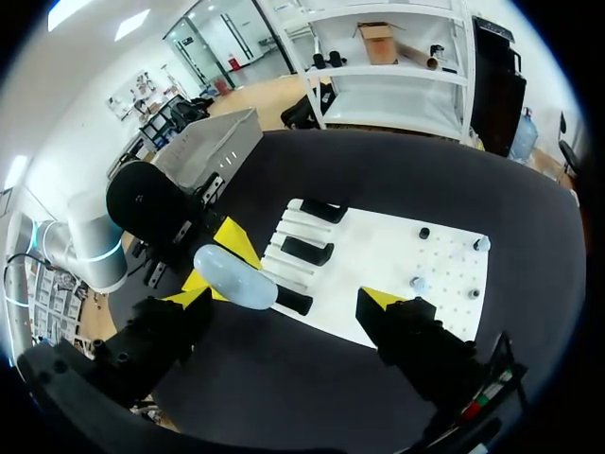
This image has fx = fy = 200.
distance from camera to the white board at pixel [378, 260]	214mm
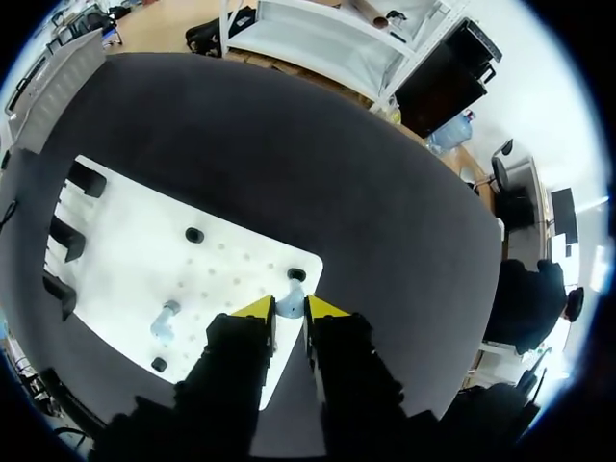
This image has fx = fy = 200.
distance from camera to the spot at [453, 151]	1307mm
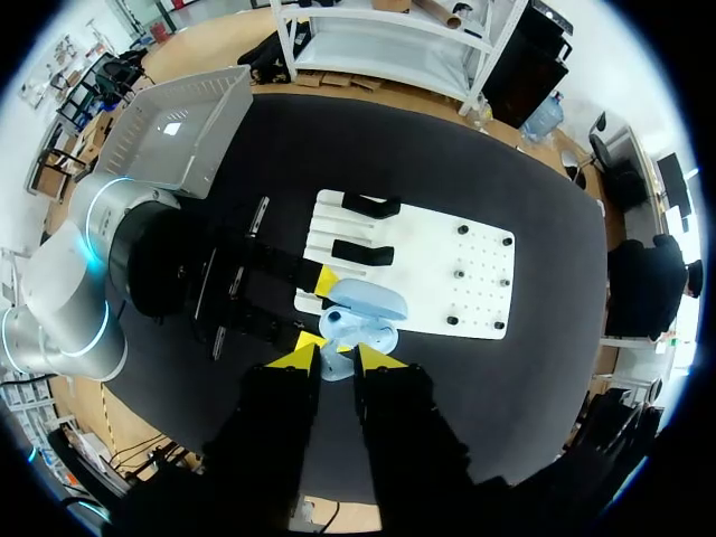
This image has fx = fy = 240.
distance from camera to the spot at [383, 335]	137mm
